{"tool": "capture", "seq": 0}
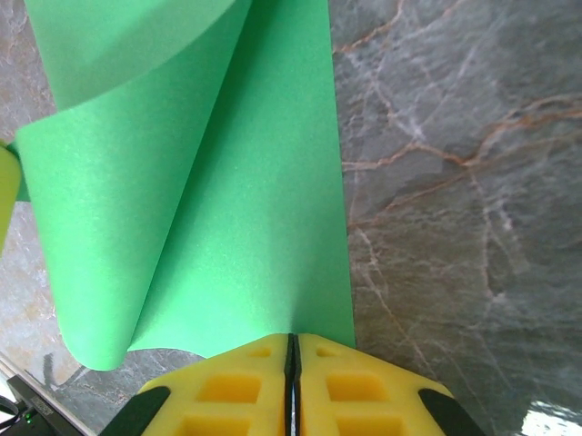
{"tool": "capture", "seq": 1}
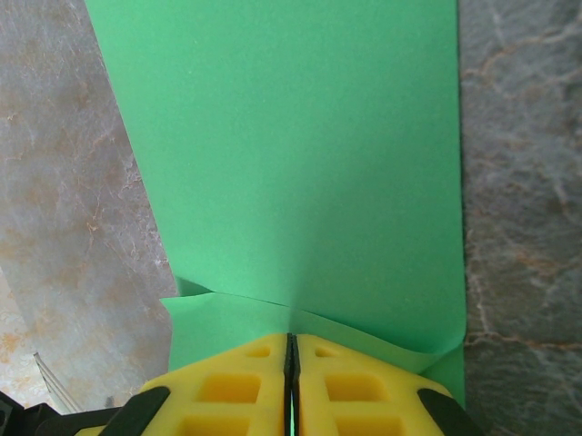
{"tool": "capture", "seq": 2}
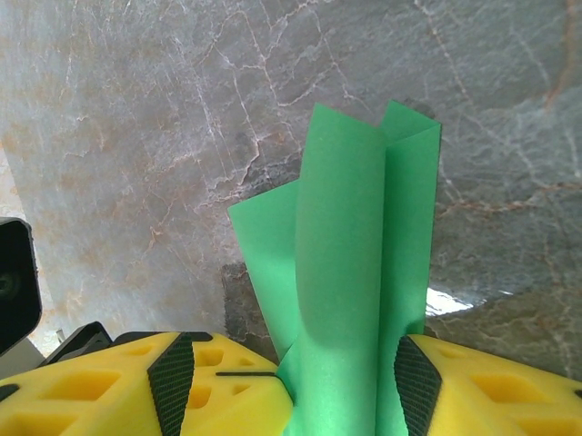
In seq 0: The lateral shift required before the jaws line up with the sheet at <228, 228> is 0.017 m left.
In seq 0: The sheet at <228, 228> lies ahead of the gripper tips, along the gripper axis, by 0.009 m.
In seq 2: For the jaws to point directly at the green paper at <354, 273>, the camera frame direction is up.
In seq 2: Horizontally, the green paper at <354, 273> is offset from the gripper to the right.
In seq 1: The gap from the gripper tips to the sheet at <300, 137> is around 0.056 m.
